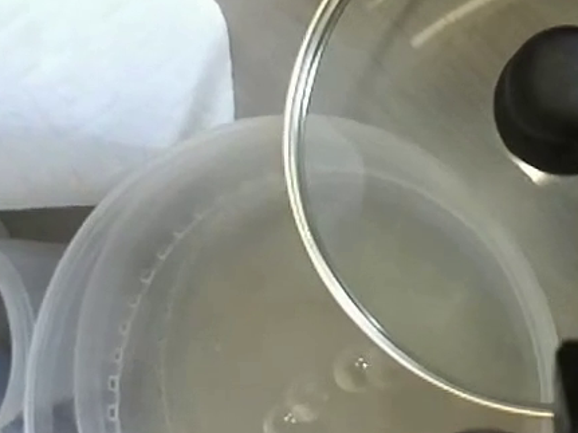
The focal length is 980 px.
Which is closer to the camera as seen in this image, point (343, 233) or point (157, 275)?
point (343, 233)

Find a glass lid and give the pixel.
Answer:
(574, 231)

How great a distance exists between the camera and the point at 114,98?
474 millimetres

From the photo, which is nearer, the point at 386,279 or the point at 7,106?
the point at 7,106

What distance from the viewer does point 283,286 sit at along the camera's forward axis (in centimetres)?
51.7

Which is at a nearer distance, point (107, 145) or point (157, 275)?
point (107, 145)

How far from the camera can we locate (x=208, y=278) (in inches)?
21.16

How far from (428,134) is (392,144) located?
0.064 m

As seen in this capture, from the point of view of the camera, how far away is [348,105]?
1.648ft

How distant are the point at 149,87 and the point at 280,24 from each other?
85 mm

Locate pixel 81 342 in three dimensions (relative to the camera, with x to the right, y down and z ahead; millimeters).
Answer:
(-101, 64, 518)

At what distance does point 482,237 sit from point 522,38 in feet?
0.342

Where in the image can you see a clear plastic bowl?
[219,420]

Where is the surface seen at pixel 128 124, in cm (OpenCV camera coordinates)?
(-7.2, -4.2, 48.5)

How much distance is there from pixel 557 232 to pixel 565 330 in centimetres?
4.7

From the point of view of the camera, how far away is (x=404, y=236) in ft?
1.517

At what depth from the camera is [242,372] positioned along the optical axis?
52.9 centimetres

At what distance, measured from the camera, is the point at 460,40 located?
47.8 centimetres

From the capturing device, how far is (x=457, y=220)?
0.432m
